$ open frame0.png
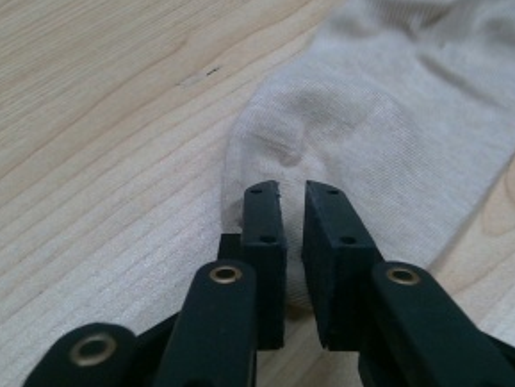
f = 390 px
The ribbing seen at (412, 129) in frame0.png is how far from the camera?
It's about 11.7 centimetres away.
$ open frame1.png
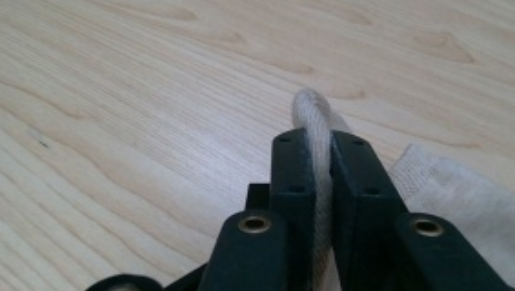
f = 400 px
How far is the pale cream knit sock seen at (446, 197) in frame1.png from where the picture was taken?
That's 16.1 centimetres.
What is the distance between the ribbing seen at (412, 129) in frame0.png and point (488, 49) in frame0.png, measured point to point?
About 5.8 centimetres.
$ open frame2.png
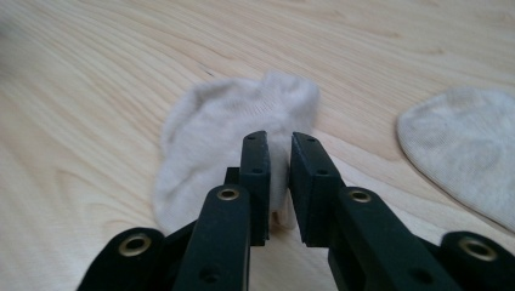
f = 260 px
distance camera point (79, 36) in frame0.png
It's roughly 16.1 centimetres from the lens.
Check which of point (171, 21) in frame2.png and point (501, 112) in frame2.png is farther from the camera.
Point (171, 21) in frame2.png is the farther one.
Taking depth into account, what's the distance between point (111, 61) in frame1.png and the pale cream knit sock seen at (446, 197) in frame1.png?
roughly 19.1 centimetres
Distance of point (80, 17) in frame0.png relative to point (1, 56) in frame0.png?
3.7 centimetres
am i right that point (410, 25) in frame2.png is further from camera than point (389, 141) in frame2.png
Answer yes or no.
yes
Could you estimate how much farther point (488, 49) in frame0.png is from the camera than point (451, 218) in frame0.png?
Point (488, 49) in frame0.png is 4.3 centimetres farther back.
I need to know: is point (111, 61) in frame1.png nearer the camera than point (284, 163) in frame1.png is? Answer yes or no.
no
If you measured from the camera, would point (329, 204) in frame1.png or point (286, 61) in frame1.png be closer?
Point (329, 204) in frame1.png.
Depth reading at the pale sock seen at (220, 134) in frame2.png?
The camera is 13.4 centimetres from the pale sock seen at (220, 134) in frame2.png.
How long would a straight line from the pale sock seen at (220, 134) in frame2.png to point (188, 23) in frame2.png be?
Approximately 13.2 centimetres.
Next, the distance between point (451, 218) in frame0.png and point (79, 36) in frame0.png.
The distance is about 15.7 centimetres.
